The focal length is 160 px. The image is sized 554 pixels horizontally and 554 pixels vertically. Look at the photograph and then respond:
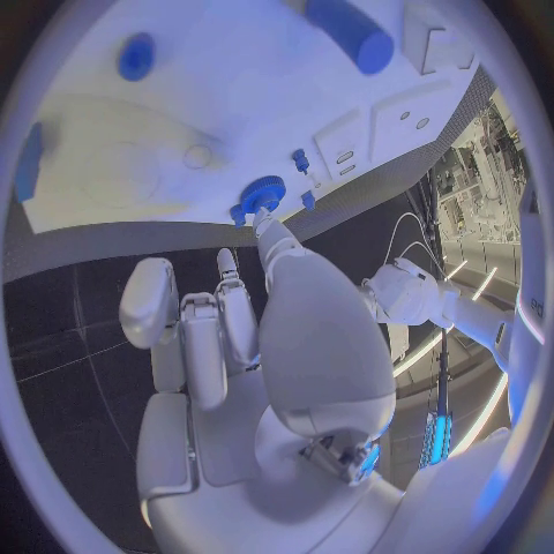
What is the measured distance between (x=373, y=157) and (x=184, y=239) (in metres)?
0.314

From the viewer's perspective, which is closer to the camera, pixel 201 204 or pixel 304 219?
pixel 201 204

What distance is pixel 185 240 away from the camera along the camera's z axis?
0.234 metres

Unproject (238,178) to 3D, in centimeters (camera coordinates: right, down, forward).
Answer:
(-3.5, -8.2, 14.8)

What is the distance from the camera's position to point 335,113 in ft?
0.337

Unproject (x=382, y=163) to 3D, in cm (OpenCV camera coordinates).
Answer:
(19.5, -16.0, 20.7)

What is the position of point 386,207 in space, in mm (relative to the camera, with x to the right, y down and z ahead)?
(541, -264, 596)

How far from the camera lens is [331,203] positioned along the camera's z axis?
357mm

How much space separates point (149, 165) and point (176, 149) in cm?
2.3

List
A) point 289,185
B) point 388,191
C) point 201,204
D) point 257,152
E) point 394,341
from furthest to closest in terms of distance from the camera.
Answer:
point 394,341
point 388,191
point 289,185
point 201,204
point 257,152

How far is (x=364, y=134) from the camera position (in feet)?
0.424

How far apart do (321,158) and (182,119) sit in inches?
6.17

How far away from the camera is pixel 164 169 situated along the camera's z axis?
9.2cm

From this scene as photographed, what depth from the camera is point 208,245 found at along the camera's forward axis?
0.992 feet

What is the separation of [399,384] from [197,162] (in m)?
3.623

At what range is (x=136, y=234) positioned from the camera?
143 mm

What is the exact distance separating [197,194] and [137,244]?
11.0cm

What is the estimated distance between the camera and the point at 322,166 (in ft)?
0.599

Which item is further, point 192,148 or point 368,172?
point 368,172

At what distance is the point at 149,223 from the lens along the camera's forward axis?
0.141 metres

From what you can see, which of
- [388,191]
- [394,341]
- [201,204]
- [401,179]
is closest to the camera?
[201,204]

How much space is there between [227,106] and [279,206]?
7.59 inches

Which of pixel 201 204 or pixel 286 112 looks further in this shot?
pixel 201 204
